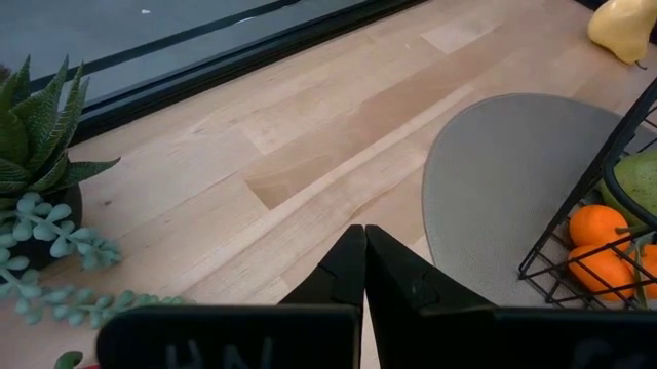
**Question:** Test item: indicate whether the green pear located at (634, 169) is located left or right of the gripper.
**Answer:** right

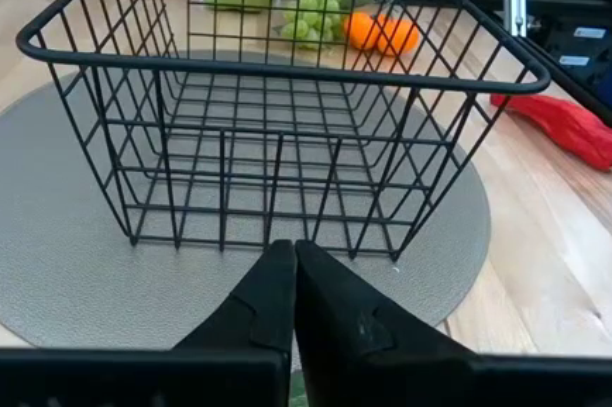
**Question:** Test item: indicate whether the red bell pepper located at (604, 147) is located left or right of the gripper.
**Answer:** right

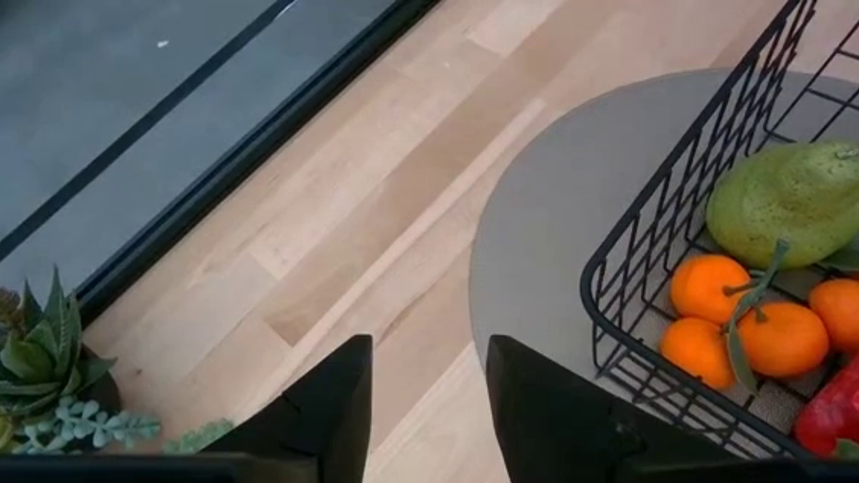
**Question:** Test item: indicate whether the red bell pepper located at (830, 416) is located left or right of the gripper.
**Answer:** right

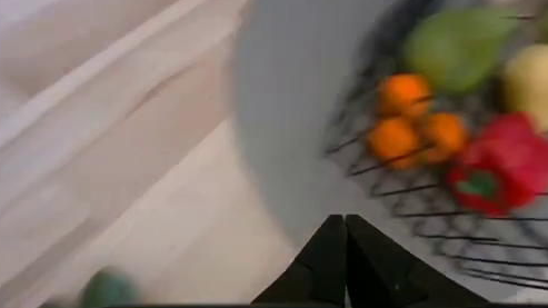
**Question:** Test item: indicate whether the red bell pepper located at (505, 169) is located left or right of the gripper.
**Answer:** right

